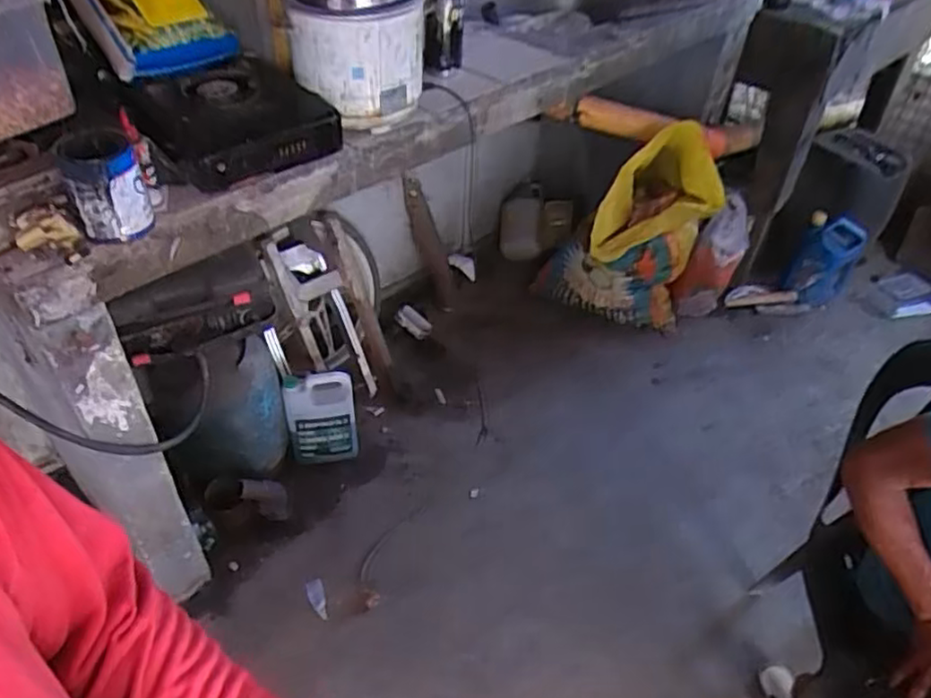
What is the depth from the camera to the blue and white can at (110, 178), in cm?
99.2
